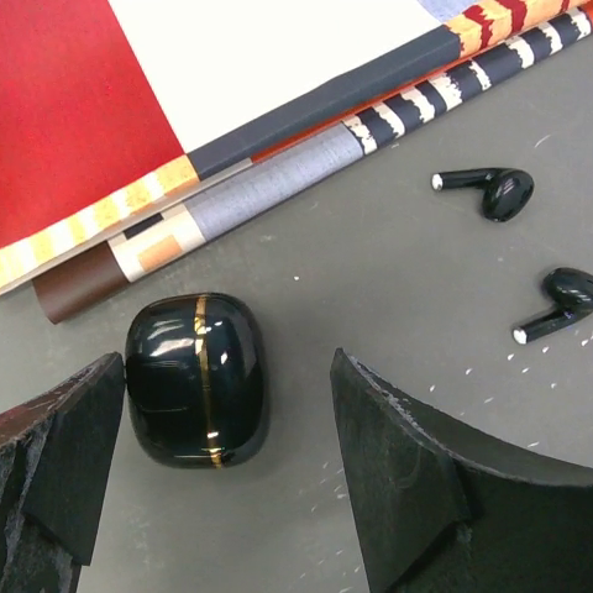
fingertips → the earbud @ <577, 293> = 11.8cm.
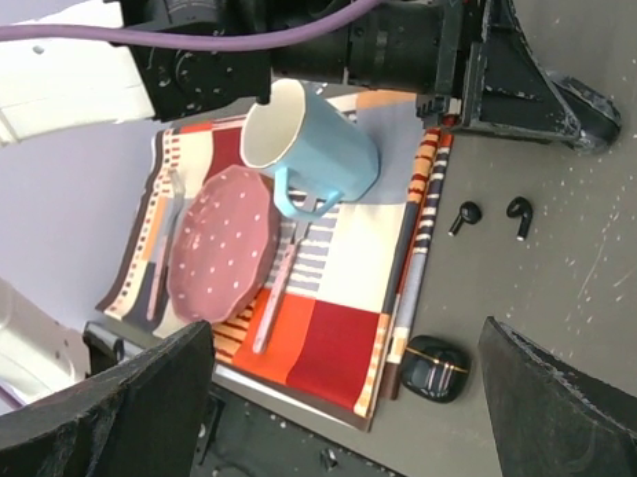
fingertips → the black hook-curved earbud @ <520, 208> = 27.6cm.
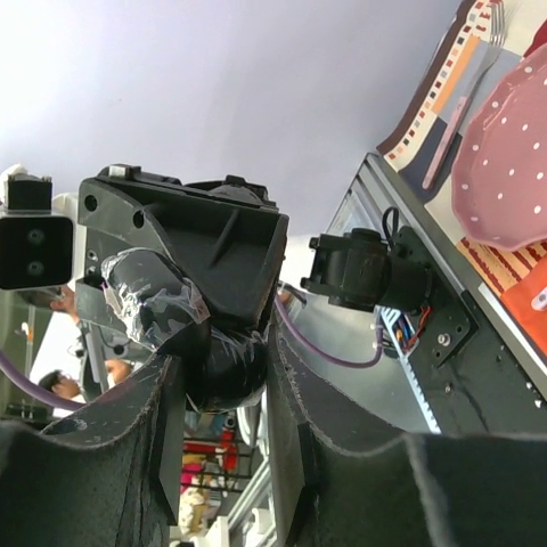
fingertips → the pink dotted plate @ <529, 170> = 40.3cm.
